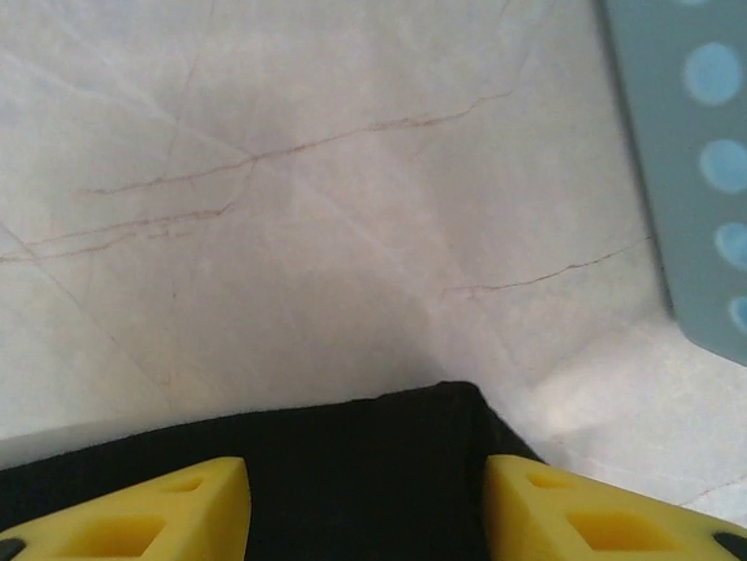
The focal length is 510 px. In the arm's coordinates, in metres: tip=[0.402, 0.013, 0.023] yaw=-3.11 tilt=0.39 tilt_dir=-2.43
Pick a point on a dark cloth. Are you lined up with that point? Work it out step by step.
Dark cloth: at (366, 487)
Spot straight below the gripper: (357, 470)
Error right in the image ≈ 0.002 m
Error up in the image ≈ -0.003 m
Image right, in the arm's axes = (cos(yaw), sin(yaw)) = (cos(-3.11), sin(-3.11)) = (-1.000, -0.032)
Image up, in the arm's axes = (-sin(yaw), cos(yaw)) = (0.032, -1.000)
Move = error right × image right + error up × image up = 0.002 × (-1.000, -0.032) + (-0.003) × (0.032, -1.000) = (-0.002, 0.003) m
Goal = tip + move = (0.402, 0.013) + (-0.002, 0.003) = (0.400, 0.016) m
Length of the move = √((-0.002)² + 0.003²) = 0.004 m
Lined up (within 0.02 m)? 0.004 < 0.02, so yes
